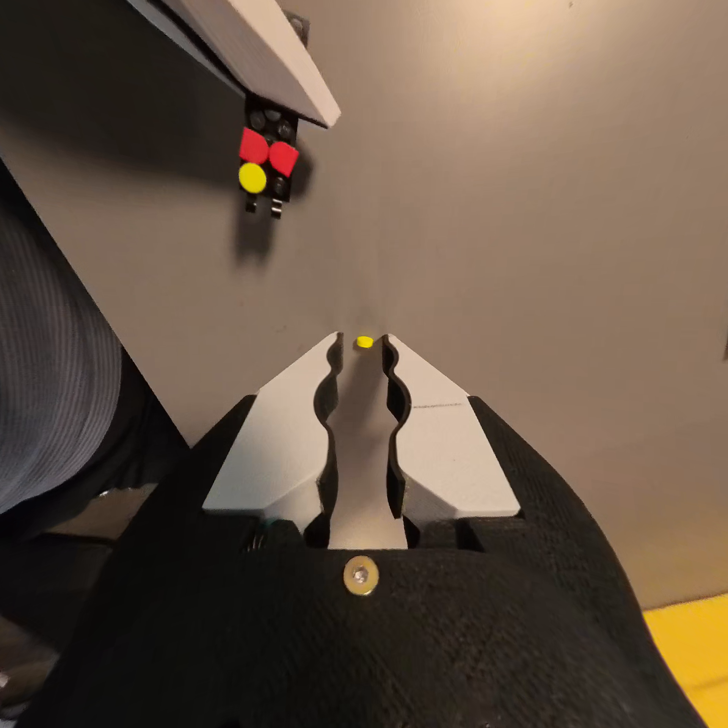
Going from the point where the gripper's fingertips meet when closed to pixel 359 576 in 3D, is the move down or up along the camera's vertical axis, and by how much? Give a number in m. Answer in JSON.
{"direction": "down", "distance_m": 0.050}

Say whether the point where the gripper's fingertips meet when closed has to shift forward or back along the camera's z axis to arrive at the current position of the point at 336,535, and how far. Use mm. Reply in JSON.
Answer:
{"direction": "forward", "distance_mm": 64}

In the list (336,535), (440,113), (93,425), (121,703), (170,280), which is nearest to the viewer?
(121,703)

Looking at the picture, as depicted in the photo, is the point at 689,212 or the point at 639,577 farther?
the point at 639,577

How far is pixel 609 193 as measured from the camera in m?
0.134

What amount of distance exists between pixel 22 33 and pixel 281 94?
10.2 cm

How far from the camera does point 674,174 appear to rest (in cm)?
13.2

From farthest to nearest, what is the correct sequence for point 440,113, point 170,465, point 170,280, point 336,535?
1. point 170,465
2. point 336,535
3. point 170,280
4. point 440,113

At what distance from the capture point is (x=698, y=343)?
16.6 cm

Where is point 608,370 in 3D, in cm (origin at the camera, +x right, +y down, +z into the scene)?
(13.6, 0.3, 17.1)

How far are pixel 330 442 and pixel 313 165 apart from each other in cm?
11.2

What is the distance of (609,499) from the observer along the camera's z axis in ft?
0.702

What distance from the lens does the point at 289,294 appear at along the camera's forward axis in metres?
0.146

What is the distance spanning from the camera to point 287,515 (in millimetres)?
66

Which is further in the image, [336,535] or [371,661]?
[336,535]

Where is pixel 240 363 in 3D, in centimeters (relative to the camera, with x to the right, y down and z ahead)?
(-6.5, 0.0, 15.9)

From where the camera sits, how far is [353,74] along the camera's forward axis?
0.373 ft

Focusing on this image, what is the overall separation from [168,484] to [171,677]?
0.122 ft

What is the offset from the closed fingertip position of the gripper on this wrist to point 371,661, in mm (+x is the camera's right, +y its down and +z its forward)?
(1, 54, -112)

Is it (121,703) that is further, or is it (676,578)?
(676,578)

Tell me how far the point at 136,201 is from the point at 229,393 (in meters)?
0.095

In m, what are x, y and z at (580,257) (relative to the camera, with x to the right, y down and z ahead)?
(0.102, -0.050, 0.145)

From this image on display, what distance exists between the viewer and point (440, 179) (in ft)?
0.423

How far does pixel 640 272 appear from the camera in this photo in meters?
0.149

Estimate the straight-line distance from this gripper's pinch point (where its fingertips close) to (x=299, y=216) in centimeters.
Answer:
6.1

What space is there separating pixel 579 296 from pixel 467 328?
57 millimetres

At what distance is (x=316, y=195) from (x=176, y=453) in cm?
33.9
